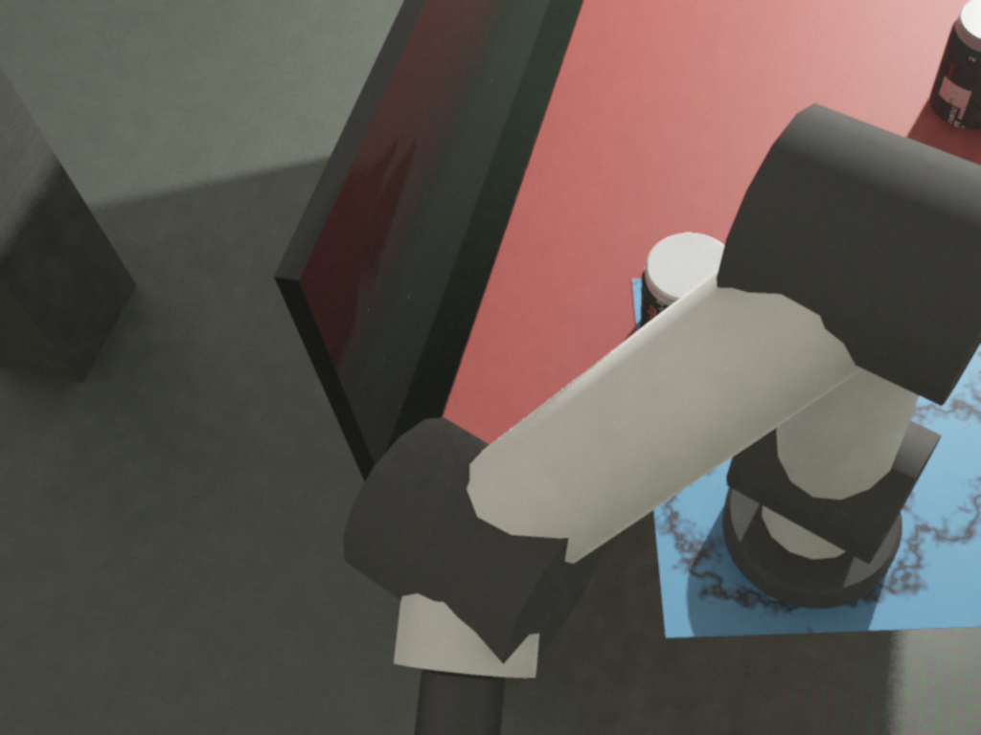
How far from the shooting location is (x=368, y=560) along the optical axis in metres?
0.58

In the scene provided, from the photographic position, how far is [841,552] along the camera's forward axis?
2.643 ft

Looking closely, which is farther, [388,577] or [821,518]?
[821,518]

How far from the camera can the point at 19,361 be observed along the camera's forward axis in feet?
6.33

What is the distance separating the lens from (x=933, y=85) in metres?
1.08

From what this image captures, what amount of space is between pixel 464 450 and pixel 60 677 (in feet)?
4.29

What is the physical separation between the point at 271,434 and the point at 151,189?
2.237 feet

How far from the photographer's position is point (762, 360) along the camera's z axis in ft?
1.58

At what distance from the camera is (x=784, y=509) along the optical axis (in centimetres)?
74.4

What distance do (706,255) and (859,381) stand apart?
0.39m

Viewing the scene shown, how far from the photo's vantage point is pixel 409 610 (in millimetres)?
573

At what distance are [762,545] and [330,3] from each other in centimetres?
201.3

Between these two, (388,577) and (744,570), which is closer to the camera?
(388,577)

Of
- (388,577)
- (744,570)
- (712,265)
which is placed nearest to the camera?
(388,577)

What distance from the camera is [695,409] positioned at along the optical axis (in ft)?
1.63

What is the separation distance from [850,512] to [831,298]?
0.969 ft

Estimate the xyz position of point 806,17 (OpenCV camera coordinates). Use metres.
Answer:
(0.355, -0.394, 1.192)

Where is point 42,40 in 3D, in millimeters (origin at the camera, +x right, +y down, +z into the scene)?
(-1059, -774, 2506)

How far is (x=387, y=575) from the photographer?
0.58m

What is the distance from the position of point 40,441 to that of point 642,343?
5.327 feet

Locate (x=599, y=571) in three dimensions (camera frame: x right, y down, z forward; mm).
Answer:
(169, 317, 1642)

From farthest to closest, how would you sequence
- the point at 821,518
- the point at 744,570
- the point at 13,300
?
1. the point at 13,300
2. the point at 744,570
3. the point at 821,518
